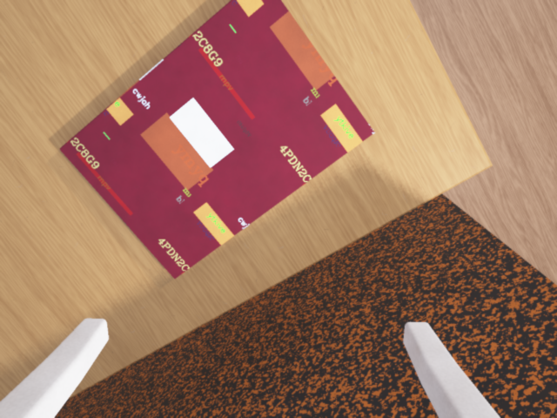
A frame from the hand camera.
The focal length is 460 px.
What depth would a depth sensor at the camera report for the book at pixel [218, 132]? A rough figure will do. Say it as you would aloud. sixteen inches
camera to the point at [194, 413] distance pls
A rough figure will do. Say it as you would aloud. twenty-five inches
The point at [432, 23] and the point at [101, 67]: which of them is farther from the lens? the point at [432, 23]
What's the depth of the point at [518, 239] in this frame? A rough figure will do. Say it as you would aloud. fifty-one inches
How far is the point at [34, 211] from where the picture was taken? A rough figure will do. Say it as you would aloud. seventeen inches
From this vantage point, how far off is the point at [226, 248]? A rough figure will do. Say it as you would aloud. seventeen inches
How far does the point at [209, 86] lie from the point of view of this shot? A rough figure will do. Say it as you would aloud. fifteen inches
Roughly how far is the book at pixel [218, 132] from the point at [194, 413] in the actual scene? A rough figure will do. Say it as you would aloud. seventeen inches
